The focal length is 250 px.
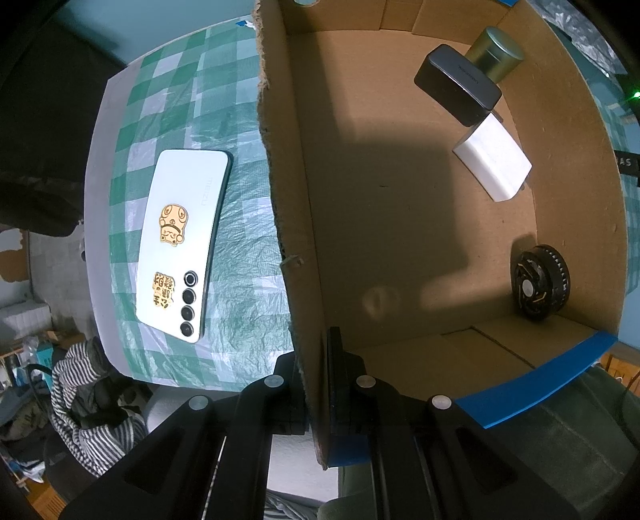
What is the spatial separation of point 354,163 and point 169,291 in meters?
0.183

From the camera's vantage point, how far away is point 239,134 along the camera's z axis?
172mm

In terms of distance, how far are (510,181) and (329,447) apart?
0.685 ft

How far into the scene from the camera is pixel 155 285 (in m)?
0.182

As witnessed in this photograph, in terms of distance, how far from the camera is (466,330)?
0.180 metres

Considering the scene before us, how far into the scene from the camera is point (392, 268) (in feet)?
0.585

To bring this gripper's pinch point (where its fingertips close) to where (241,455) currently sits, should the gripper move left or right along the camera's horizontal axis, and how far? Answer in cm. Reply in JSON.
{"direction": "left", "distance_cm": 1.9}

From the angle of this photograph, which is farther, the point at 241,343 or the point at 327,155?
the point at 241,343

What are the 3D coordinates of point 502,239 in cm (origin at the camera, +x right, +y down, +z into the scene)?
(16.4, -2.7, 17.2)

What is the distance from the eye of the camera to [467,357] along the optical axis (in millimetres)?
134

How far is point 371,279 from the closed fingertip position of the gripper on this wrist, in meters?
0.068

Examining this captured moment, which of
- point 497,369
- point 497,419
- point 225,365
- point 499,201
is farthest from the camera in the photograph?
point 225,365

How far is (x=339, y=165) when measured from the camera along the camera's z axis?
17.1cm

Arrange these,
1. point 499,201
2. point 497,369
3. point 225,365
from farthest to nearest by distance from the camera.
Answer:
point 225,365 > point 499,201 > point 497,369

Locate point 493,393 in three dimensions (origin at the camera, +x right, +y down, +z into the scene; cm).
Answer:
(8.8, 6.2, 8.8)

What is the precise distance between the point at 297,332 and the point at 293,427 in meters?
0.032

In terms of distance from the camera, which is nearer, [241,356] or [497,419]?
[497,419]

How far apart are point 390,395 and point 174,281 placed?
185mm

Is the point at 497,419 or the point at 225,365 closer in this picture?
the point at 497,419

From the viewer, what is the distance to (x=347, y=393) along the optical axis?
0.076m

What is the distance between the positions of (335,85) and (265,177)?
0.332 feet

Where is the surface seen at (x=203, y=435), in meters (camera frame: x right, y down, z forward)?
(-0.033, 0.048, 0.053)

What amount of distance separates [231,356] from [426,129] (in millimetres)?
253

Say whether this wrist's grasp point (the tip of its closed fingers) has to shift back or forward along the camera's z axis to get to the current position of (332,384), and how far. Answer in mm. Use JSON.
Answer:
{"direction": "back", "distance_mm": 49}

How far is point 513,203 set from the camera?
0.551 ft

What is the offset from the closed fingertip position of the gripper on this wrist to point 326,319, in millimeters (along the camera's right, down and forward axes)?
(6, 3, 52)

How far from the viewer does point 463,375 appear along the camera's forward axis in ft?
0.378
